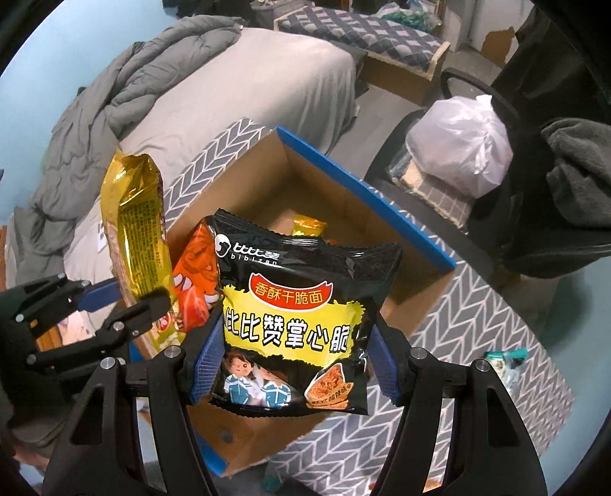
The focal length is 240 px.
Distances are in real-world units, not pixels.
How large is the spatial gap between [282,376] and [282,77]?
944 mm

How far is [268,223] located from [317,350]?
228 mm

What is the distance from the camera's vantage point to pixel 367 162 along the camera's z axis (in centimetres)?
106.7

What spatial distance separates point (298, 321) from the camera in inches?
3.83

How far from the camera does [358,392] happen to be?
0.10 metres

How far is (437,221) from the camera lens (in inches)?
13.01

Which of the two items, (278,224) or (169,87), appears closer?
(278,224)

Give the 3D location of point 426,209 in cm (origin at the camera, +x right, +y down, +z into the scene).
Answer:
(21.2, -6.3, 34.0)

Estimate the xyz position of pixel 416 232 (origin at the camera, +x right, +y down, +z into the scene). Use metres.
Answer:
(0.096, -0.012, 0.171)

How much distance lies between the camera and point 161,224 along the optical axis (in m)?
0.12

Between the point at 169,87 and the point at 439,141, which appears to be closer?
the point at 439,141

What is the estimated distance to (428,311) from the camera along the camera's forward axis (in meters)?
0.15

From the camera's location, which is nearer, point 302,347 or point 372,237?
point 302,347

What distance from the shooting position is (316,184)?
0.879ft

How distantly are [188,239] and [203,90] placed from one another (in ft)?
2.96

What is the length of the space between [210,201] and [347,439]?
33.2 centimetres

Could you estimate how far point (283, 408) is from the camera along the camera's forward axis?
101 millimetres
